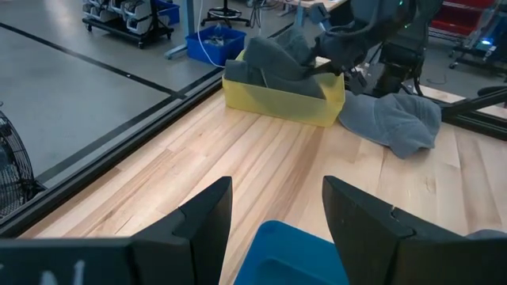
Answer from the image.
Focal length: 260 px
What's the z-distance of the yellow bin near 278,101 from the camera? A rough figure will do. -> approximately 535 millimeters
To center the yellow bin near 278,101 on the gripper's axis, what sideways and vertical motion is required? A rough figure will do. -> right by 36 millimeters / down by 42 millimeters
